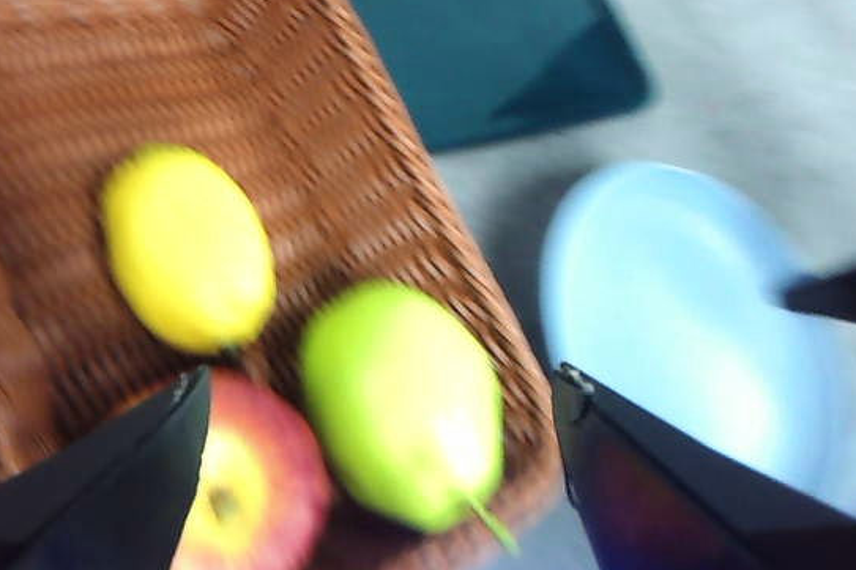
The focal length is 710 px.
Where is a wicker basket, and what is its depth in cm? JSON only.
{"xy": [73, 54], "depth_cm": 30.8}
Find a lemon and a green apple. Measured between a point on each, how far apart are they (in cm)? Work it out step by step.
Lemon: pixel (189, 247), depth ~ 24.5 cm
Green apple: pixel (404, 402), depth ~ 23.8 cm
Gap across the image ~ 8.9 cm
Depth gap = 24.5 - 23.8 = 0.7 cm
Straight-line distance = sqrt(gap across the image**2 + depth gap**2) = sqrt(8.9**2 + 0.7**2) = 8.9 cm
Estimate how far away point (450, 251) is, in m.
0.299
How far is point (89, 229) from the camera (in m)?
0.283
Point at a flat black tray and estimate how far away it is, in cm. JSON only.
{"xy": [465, 14], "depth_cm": 44.0}
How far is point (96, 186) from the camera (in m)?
0.291
